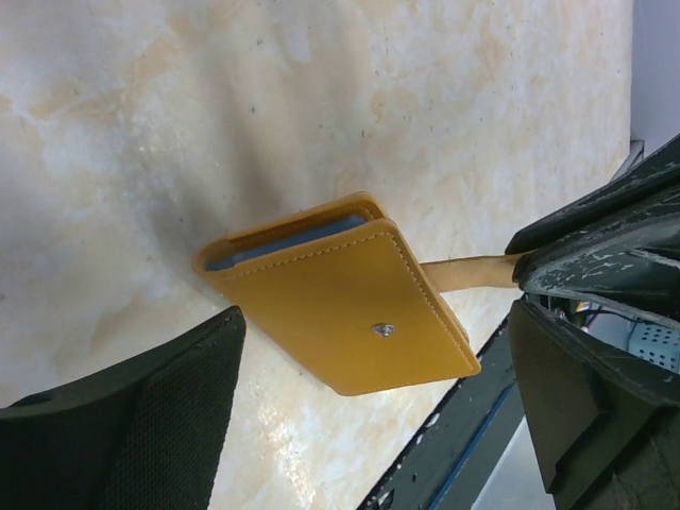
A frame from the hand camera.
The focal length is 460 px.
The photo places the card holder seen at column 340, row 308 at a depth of 17.2 cm.
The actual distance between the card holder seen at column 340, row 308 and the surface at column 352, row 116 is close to 10.0 cm.
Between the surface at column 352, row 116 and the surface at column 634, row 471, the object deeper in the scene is the surface at column 352, row 116.
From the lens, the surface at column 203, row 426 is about 11.4 cm away.
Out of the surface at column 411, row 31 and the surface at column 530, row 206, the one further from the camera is the surface at column 530, row 206.
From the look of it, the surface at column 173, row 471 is 9.8 cm from the camera.
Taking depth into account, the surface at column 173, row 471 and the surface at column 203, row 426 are 1.6 cm apart.
